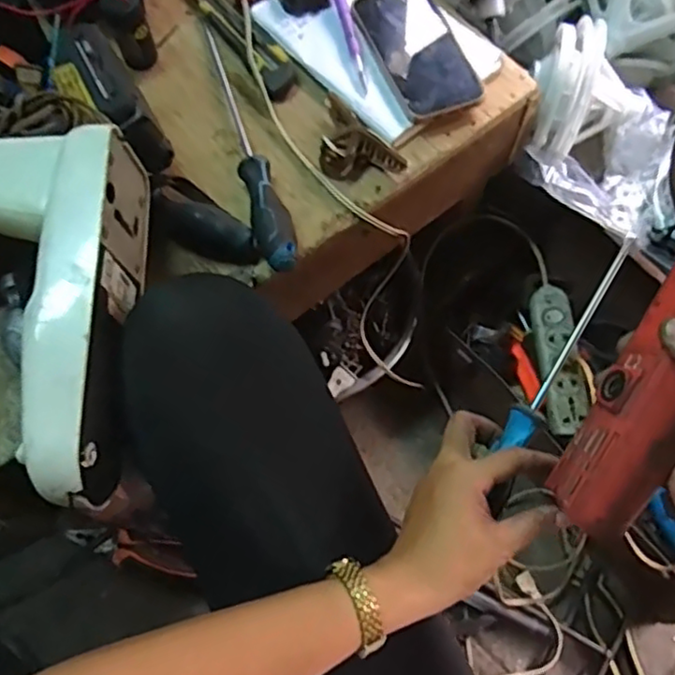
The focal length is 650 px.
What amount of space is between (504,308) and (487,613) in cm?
37.1

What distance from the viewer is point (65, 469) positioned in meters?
0.406

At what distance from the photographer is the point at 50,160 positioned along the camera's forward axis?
0.460 metres

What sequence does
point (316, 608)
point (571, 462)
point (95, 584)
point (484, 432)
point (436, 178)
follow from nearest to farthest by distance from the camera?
point (316, 608) < point (571, 462) < point (484, 432) < point (436, 178) < point (95, 584)

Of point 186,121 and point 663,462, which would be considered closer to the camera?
point 663,462

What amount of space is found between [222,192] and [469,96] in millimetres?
247

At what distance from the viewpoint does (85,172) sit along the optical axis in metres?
0.450

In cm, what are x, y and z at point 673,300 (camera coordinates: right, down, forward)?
(18.8, -2.0, 35.9)

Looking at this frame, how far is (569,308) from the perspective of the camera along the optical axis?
2.524ft

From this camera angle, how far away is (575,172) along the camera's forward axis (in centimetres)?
70.3

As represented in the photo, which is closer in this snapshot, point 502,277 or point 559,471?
point 559,471

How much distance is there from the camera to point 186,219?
0.558 m

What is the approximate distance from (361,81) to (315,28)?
0.085 metres

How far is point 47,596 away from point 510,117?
29.39 inches

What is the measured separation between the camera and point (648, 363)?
362 mm

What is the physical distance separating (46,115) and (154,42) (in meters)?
0.210

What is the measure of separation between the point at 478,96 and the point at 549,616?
22.29 inches

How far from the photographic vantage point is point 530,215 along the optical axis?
2.794ft

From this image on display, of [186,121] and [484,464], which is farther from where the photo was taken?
[186,121]

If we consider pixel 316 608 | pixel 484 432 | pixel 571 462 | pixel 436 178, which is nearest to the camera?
pixel 316 608

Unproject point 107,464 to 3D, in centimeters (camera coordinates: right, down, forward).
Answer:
(-15.3, 8.6, 43.1)

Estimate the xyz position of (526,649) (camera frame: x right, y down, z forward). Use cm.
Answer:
(22.4, 36.8, 73.0)

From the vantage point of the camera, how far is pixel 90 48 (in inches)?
21.13
